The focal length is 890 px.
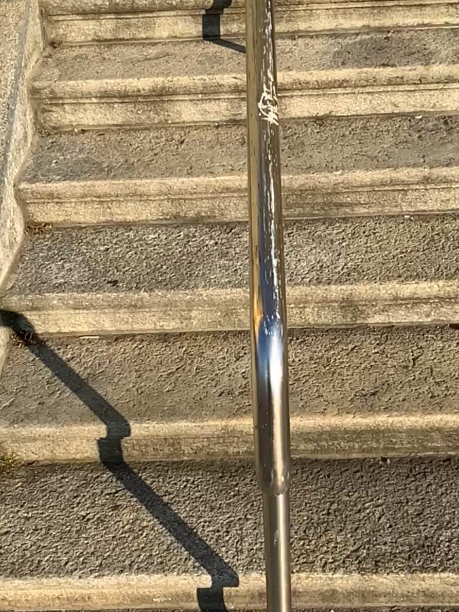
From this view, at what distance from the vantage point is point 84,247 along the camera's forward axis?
2174 mm

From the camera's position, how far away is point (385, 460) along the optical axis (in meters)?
1.91

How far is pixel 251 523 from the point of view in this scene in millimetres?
1737

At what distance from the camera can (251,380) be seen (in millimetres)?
1786

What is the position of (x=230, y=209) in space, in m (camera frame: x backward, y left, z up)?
(-2.26, 0.00, 0.24)

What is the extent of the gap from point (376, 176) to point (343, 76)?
1.21 feet

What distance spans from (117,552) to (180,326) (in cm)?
58

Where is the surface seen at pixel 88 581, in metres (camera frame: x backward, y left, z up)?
(-1.68, 0.27, -0.53)

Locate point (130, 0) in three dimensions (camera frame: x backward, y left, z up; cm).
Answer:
(-261, 29, 88)

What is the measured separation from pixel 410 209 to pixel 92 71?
97cm

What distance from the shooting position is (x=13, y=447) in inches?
74.1

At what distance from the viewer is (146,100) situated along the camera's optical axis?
2450 millimetres

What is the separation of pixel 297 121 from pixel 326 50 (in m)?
0.29

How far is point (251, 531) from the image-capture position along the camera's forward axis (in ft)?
5.66

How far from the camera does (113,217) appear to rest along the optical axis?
88.2 inches

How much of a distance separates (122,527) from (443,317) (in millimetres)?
860

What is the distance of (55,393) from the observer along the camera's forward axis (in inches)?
76.2
